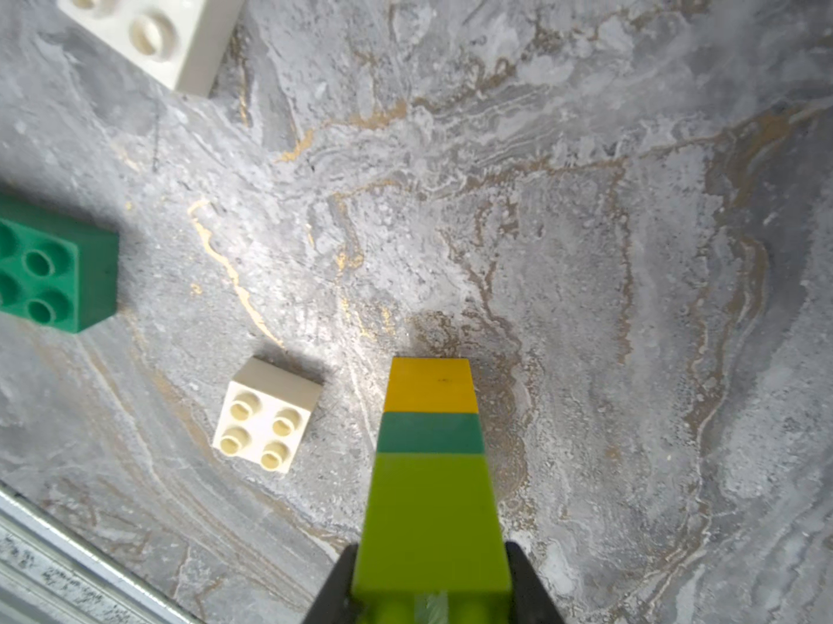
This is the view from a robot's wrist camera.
**Question:** Gripper aimed at the partly built giraffe seen at (432, 463), within 3 centimetres?
**Answer:** yes

